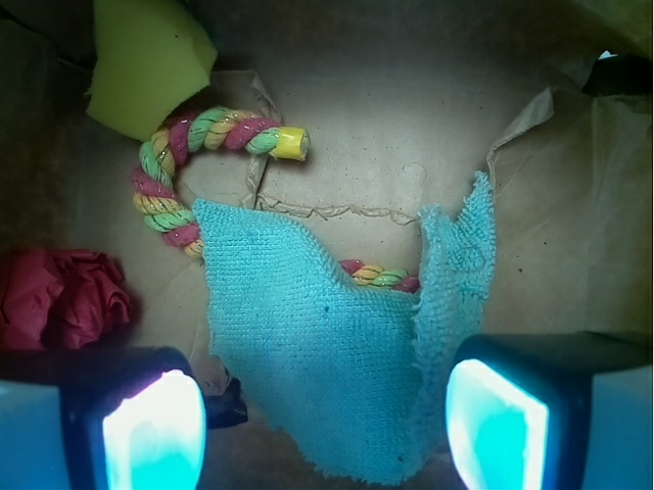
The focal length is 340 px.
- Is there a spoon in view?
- No, there's no spoon.
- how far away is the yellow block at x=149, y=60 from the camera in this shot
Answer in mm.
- roughly 119 mm
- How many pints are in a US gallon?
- There are 8 US pints in a US gallon.
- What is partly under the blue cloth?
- Rope
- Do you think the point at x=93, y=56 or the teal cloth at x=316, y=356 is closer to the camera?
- the teal cloth at x=316, y=356
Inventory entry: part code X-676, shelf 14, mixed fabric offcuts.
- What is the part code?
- The part code is X-676.
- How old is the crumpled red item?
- I can't tell its age from a photo.
